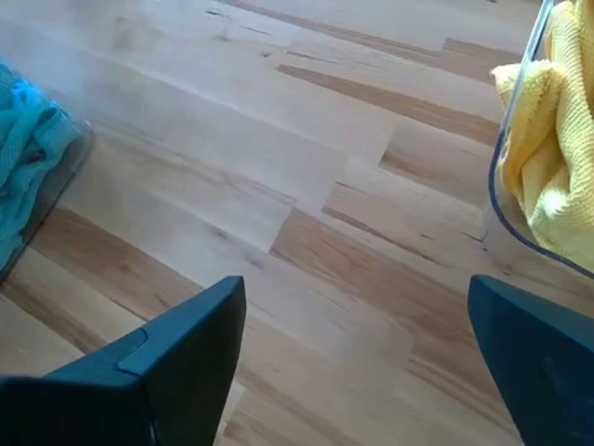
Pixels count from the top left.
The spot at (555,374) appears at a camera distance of 7.0cm.
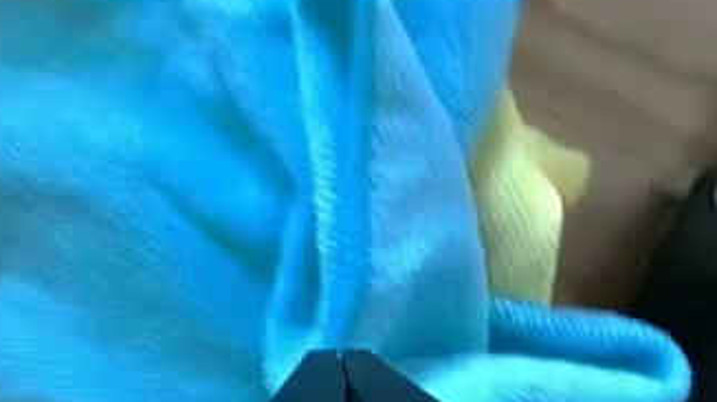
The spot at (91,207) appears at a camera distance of 17.4cm.
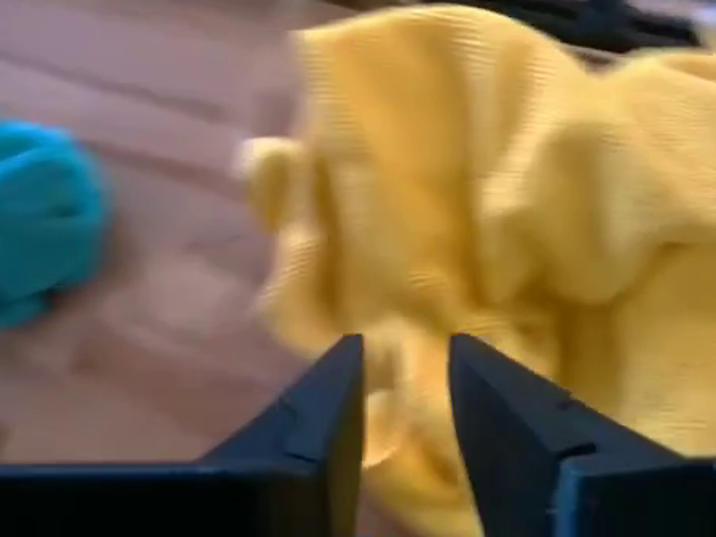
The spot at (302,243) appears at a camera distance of 20.4cm.
